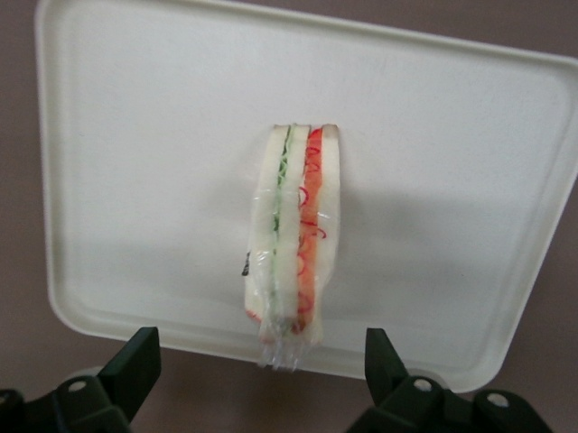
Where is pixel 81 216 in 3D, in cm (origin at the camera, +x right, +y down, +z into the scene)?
(-16.8, -0.3, 27.9)

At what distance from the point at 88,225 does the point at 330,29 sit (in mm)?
236

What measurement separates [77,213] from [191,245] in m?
0.094

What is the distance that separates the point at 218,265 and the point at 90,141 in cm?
13.5

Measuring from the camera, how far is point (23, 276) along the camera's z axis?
0.299 m

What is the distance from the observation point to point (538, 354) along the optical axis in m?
0.295

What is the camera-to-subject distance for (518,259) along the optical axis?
0.272 m

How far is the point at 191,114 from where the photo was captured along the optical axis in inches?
9.99

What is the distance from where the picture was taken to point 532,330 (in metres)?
0.289

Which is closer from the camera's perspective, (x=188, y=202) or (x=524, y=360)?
(x=188, y=202)

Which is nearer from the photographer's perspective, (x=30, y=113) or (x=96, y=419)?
(x=96, y=419)

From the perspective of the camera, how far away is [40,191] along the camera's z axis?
0.276 m

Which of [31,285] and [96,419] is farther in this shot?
[31,285]

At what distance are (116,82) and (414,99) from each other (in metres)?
0.212

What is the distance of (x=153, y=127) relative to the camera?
0.845ft

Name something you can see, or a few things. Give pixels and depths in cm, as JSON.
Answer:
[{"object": "sandwich", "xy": [294, 253], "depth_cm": 19.9}, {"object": "smooth matt plastic-looking tray", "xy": [135, 180], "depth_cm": 27.0}]

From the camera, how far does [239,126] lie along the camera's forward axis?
0.255 m

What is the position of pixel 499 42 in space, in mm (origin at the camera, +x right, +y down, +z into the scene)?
(138, -118, 231)
